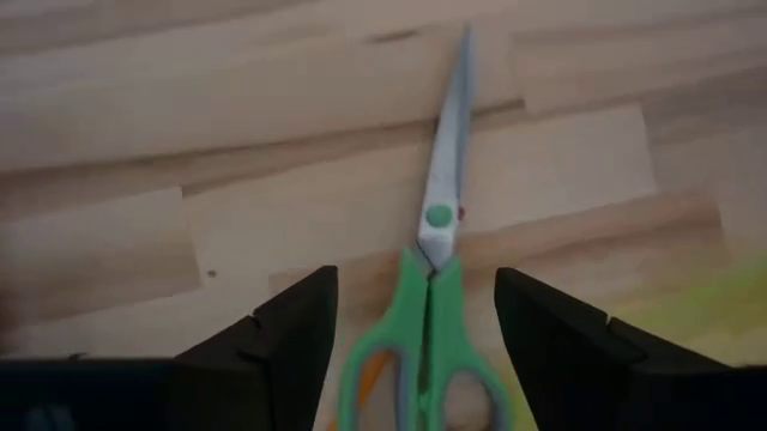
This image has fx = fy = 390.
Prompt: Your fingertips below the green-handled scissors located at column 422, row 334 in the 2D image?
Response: No.

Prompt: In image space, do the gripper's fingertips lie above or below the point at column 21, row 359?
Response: Above.

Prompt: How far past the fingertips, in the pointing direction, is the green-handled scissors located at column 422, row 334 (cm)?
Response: About 3.8 cm.

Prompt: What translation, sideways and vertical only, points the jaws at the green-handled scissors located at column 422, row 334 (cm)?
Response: Right 0.5 cm / down 4.4 cm.

